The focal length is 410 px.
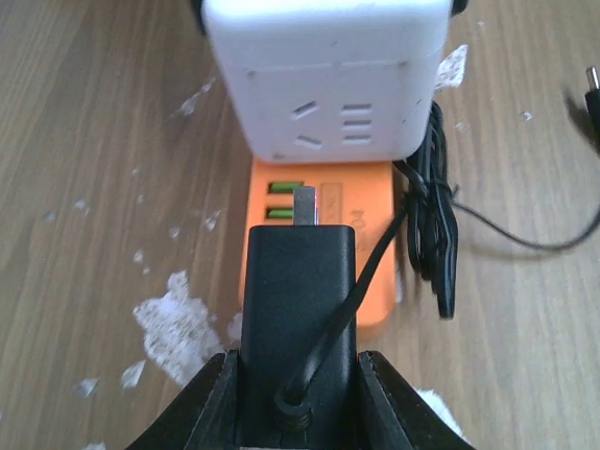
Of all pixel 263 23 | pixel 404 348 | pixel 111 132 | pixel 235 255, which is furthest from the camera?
pixel 111 132

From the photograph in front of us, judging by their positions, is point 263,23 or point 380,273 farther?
point 380,273

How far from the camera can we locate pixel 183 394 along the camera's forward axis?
71mm

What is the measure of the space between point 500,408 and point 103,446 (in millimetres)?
139

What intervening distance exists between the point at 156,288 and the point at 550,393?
14.9cm

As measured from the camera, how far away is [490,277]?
15.2 cm

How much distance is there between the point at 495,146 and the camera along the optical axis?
173mm

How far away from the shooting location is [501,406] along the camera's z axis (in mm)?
135

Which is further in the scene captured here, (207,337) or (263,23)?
(207,337)

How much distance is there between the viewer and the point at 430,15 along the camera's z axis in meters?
0.09

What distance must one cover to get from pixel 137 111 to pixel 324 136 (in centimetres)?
12.4

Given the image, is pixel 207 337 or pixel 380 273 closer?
pixel 380 273

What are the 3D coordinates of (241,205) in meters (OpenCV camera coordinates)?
(-0.025, -0.009, 0.176)

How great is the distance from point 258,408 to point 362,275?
0.141 feet

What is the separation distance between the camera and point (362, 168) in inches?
5.56

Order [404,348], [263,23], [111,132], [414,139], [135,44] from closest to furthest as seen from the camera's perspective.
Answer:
[263,23], [414,139], [404,348], [111,132], [135,44]

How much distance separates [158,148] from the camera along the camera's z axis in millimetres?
193

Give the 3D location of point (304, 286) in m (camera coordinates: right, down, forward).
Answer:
(0.001, 0.014, 0.092)

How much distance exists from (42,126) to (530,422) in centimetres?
24.9

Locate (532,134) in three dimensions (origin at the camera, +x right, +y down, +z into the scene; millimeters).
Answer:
(98, -38, 173)

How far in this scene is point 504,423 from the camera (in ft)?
0.44

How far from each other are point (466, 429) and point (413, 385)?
0.02 m

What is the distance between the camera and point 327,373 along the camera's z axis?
0.08 metres
